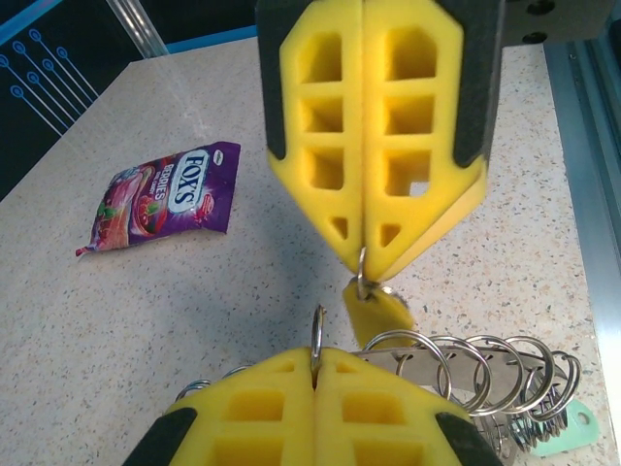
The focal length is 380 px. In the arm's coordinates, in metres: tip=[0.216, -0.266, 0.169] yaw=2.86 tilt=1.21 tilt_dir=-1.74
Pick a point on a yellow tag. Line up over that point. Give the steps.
Yellow tag: pixel (377, 311)
Where the gripper would land: below the image
Error right in the image ≈ 0.016 m
Error up in the image ≈ 0.019 m
Image right, in the arm's axes = (cos(yaw), sin(yaw)) = (cos(2.86), sin(2.86)) = (-0.961, 0.278)
Image up, in the arm's axes = (-sin(yaw), cos(yaw)) = (-0.278, -0.961)
Move = error right × image right + error up × image up = 0.016 × (-0.961, 0.278) + 0.019 × (-0.278, -0.961) = (-0.021, -0.014) m
Goal = tip + move = (0.216, -0.266) + (-0.021, -0.014) = (0.195, -0.280) m
Length of the move = √((-0.021)² + (-0.014)²) = 0.025 m
Lined up to begin with (within 0.02 m)? 0.025 ≥ 0.02, so no
